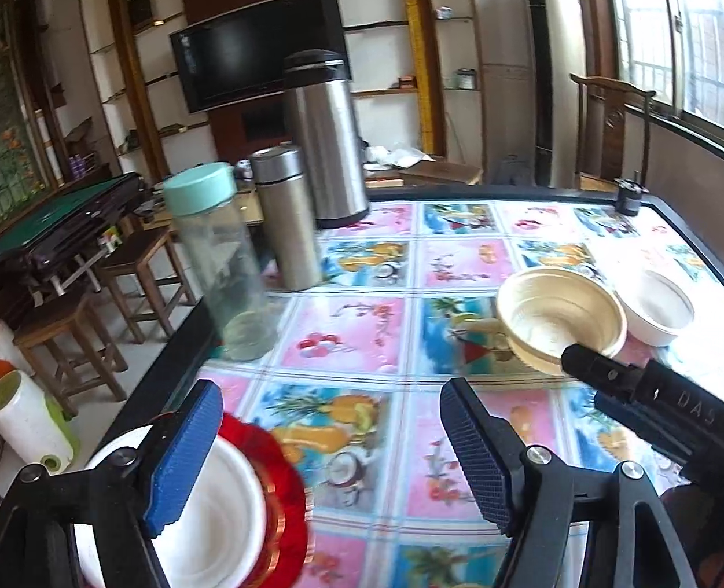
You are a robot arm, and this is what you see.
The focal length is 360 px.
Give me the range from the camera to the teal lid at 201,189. Roughly 26.6 cm
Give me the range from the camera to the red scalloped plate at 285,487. Roughly 21.7 cm
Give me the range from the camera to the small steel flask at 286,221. Roughly 42.1 cm
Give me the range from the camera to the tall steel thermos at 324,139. Roughly 54.2 cm
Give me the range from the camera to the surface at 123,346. Roughly 150.7 cm
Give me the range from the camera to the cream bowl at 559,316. Roughly 36.5 cm
